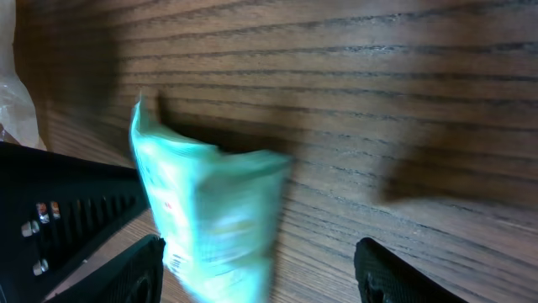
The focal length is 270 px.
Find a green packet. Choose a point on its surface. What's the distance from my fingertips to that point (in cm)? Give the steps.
Where the fingertips would meet: pixel (266, 250), depth ≈ 9.5 cm
Green packet: pixel (213, 189), depth ≈ 11.4 cm
Ahead = object depth - fingertip depth = 11.4 - 9.5 = 1.9 cm
Right of the fingertips ≈ -2.2 cm
Down from the fingertips ≈ -1.8 cm
Distance = sqrt(ahead^2 + right^2 + down^2) = sqrt(1.9^2 + (-2.2)^2 + (-1.8)^2) = 3.4 cm
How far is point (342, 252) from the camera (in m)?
0.125
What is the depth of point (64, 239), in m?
0.131
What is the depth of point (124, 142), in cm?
16.8
